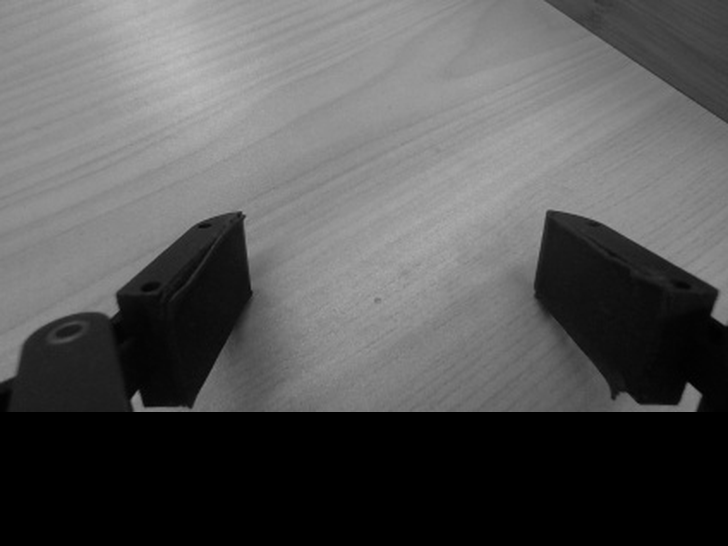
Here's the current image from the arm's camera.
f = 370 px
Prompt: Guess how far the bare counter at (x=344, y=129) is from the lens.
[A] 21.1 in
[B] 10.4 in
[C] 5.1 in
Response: C

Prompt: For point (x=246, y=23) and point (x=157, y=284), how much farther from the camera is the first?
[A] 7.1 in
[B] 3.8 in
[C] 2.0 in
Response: B

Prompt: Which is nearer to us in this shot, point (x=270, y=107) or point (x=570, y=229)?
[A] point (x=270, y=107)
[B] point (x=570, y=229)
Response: B

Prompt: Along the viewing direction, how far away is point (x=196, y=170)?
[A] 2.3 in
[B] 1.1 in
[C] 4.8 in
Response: C

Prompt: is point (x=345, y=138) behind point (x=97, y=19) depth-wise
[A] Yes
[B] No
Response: B

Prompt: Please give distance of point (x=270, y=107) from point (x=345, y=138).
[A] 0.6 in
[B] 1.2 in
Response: B

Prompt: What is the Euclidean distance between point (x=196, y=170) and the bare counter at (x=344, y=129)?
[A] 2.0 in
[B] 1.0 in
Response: A

